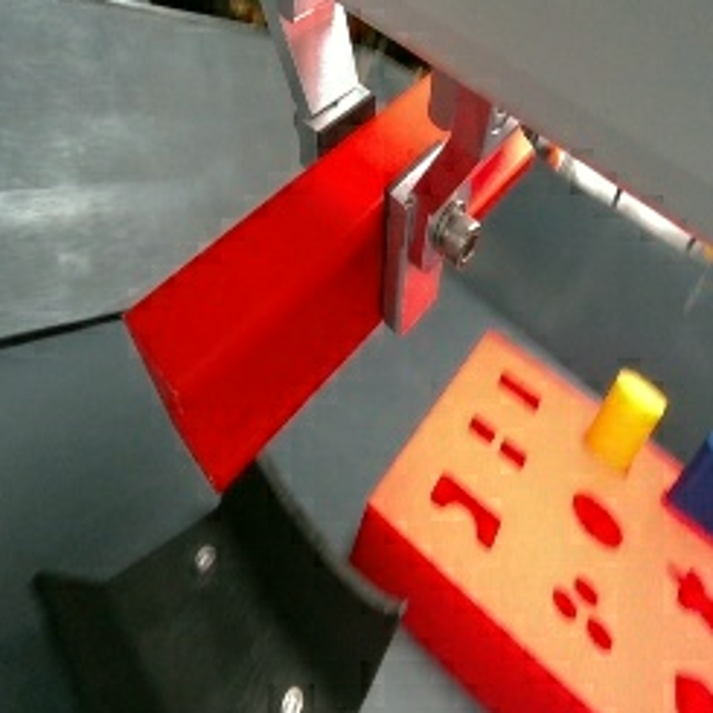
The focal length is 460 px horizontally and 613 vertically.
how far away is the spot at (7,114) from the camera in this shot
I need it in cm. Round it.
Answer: ~33 centimeters
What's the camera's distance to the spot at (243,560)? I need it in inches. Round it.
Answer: ~10 inches
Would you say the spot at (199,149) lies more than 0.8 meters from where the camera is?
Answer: no
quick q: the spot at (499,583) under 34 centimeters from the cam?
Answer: yes
